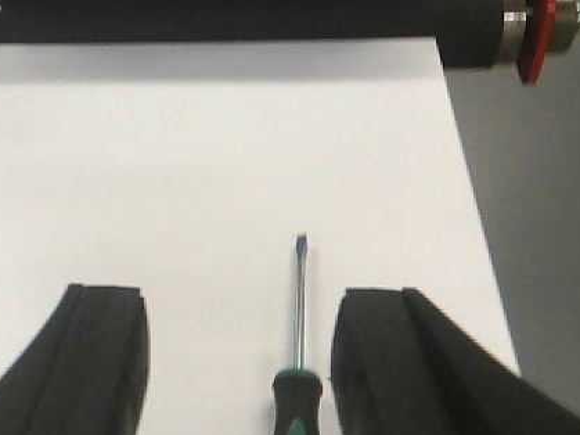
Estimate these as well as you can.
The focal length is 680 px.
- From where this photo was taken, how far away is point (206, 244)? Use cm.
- 44.4 cm.
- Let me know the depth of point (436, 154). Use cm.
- 49.8 cm.
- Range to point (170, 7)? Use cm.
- 61.4 cm.
